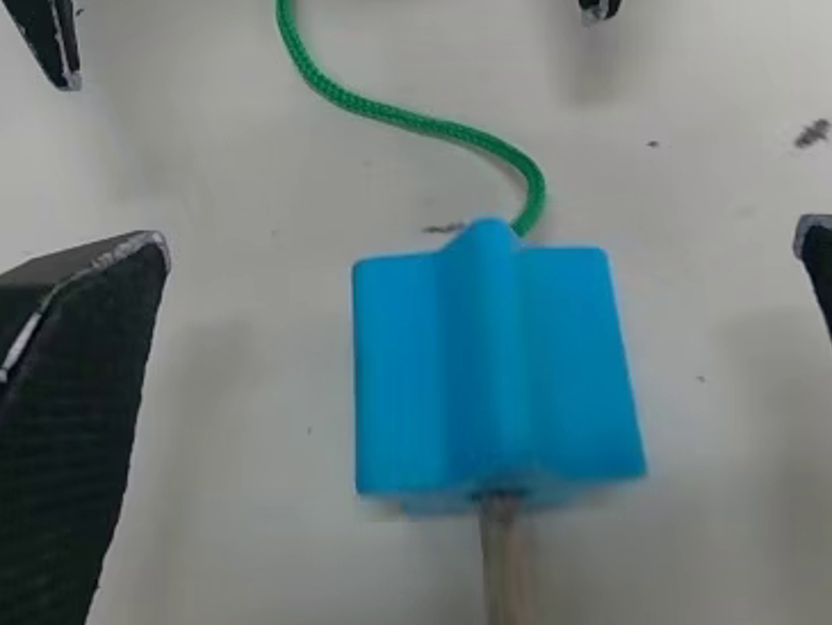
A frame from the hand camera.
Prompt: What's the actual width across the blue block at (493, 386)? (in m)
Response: 0.031

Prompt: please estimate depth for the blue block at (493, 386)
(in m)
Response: 0.098

